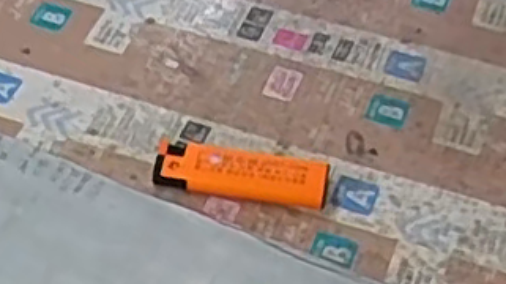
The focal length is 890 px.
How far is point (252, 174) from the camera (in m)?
0.411
